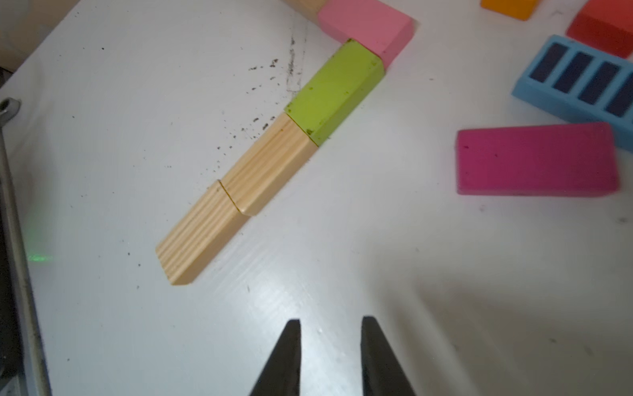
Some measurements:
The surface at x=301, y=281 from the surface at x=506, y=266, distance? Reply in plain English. About 0.10 m.
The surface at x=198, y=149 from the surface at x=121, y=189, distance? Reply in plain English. 0.08 m
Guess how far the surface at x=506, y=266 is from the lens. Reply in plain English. 0.12 m or so.
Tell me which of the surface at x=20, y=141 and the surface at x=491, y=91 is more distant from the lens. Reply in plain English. The surface at x=20, y=141, by depth.
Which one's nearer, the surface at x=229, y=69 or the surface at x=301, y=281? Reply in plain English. Going with the surface at x=301, y=281.
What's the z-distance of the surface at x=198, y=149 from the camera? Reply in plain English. Maybe 0.20 m.
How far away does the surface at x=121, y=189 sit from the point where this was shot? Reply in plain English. Estimated at 0.22 m.
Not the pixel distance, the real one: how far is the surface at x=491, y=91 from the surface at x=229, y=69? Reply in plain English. The distance is about 0.18 m.
